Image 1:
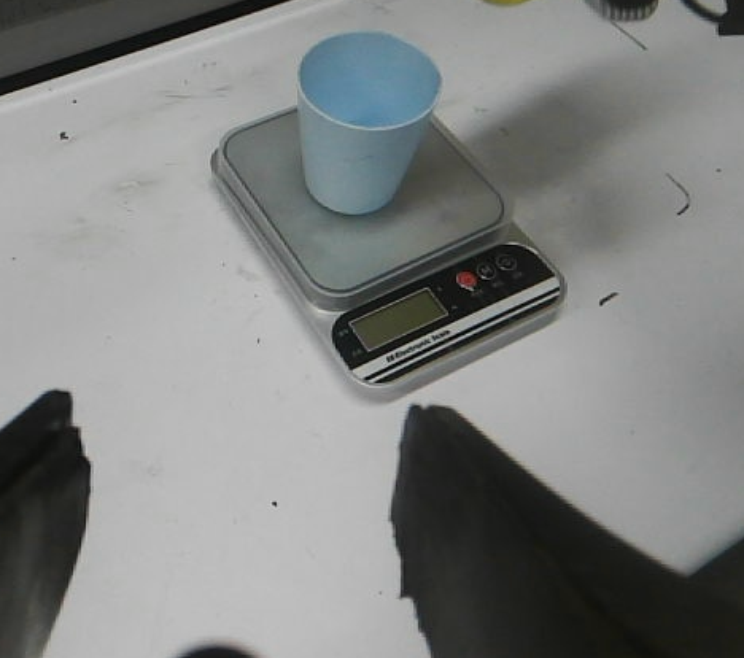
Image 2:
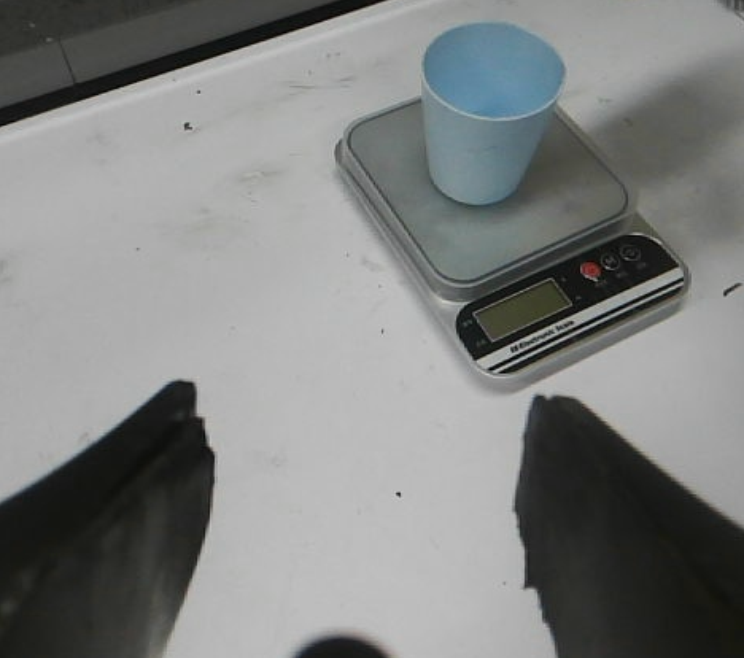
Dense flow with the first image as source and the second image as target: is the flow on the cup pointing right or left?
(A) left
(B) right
(B)
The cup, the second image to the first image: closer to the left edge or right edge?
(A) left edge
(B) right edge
(A)
